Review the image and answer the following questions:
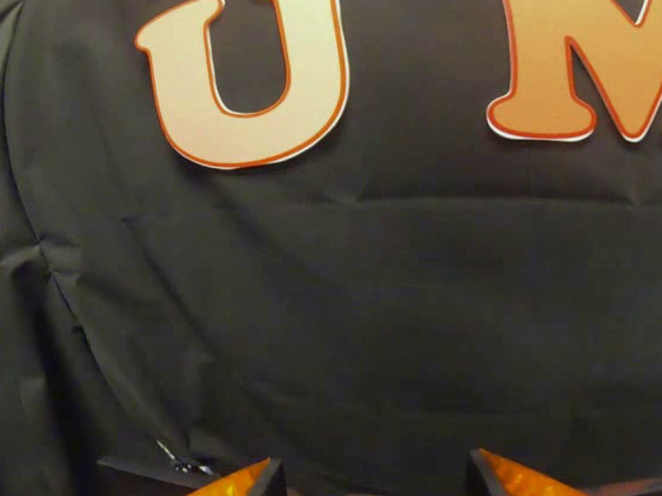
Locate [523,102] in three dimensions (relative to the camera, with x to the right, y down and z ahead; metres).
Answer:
(0.204, -0.195, 0.353)

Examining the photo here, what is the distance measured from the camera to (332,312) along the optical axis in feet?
1.805

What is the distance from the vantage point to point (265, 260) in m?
0.548

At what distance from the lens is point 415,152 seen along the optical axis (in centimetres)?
41.9

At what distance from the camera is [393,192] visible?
449 millimetres

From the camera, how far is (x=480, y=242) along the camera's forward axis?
0.442 m

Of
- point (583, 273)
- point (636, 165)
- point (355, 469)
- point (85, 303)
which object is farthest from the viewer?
point (355, 469)

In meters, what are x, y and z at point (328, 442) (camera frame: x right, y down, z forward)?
(-0.014, 0.459, 0.690)

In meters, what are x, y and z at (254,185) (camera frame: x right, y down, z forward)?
(-0.103, -0.099, 0.499)

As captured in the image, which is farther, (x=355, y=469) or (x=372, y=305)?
(x=355, y=469)

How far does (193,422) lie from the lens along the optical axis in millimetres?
745

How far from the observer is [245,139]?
465 millimetres

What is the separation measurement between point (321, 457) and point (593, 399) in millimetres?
590

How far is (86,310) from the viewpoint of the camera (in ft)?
1.859

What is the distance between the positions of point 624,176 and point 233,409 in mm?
855

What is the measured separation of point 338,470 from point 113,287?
2.174 ft

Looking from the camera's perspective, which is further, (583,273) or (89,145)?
(89,145)

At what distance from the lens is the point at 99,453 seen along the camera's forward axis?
1.901 ft

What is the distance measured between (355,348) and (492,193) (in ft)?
1.089

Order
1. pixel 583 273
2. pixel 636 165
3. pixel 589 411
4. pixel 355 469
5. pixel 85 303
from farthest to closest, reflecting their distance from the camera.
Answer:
1. pixel 355 469
2. pixel 85 303
3. pixel 589 411
4. pixel 583 273
5. pixel 636 165

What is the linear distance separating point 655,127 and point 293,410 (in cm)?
80.7

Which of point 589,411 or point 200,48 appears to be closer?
point 200,48

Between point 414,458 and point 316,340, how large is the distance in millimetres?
373
